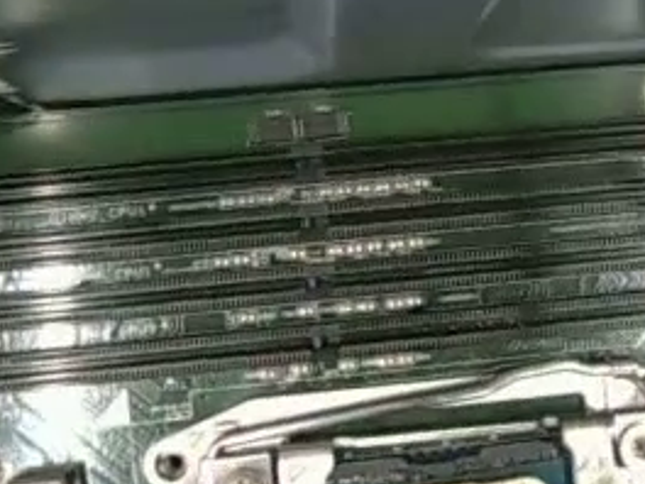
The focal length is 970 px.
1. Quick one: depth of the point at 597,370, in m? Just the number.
0.170
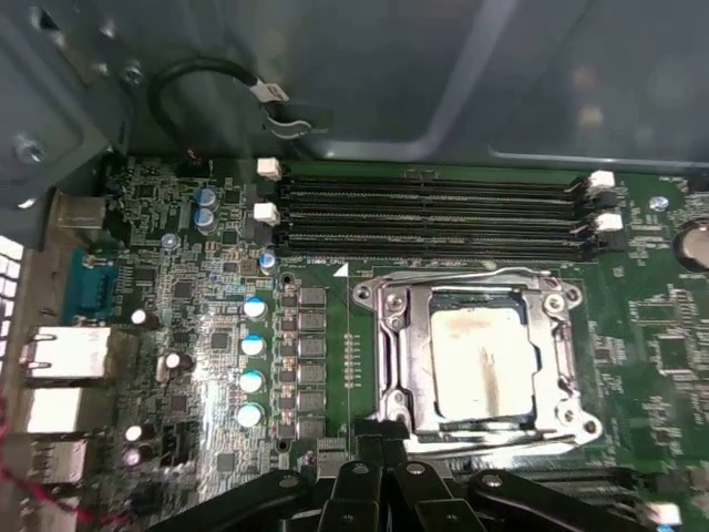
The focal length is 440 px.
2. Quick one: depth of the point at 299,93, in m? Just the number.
0.166
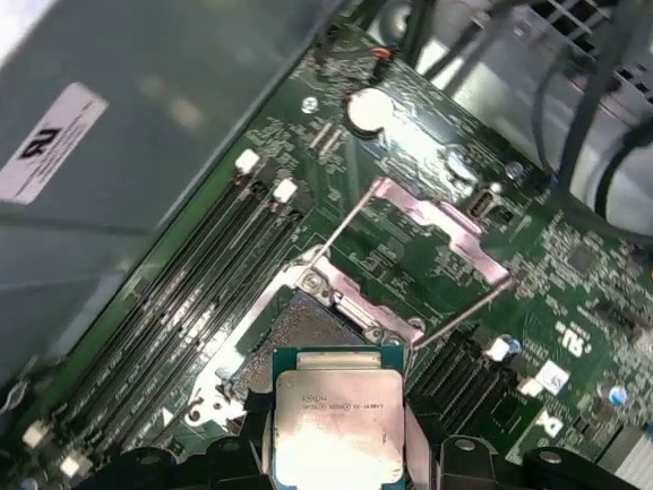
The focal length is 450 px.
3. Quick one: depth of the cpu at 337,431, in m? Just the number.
0.149
